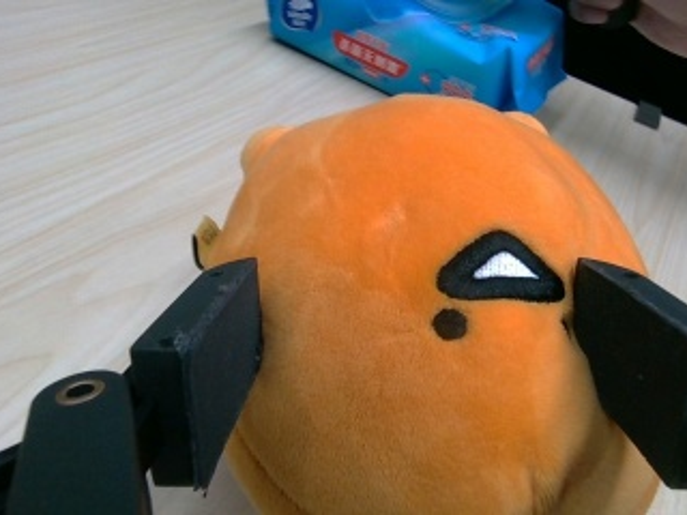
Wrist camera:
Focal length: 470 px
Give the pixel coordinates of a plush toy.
<424, 322>

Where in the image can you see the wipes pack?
<424, 43>

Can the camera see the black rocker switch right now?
no

